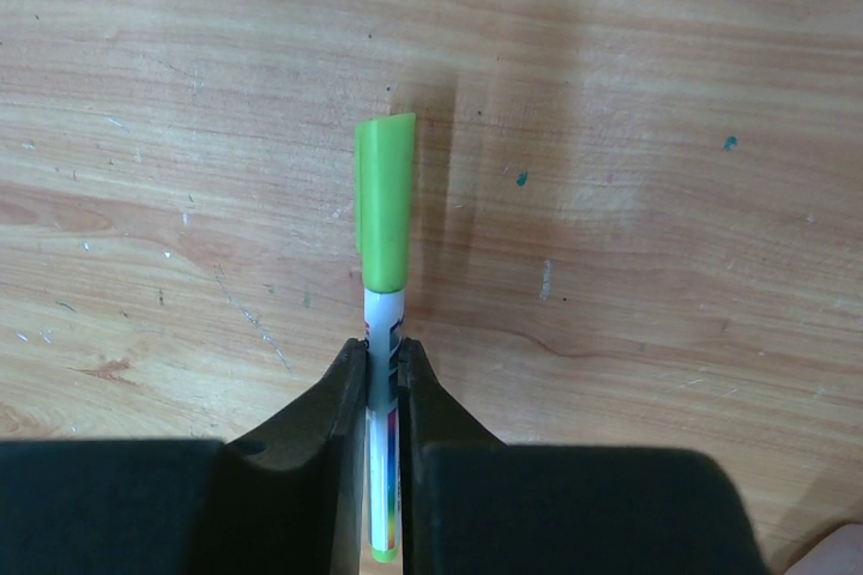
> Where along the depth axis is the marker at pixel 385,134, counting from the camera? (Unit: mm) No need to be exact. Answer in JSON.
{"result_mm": 109}
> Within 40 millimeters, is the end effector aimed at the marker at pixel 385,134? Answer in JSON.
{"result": false}
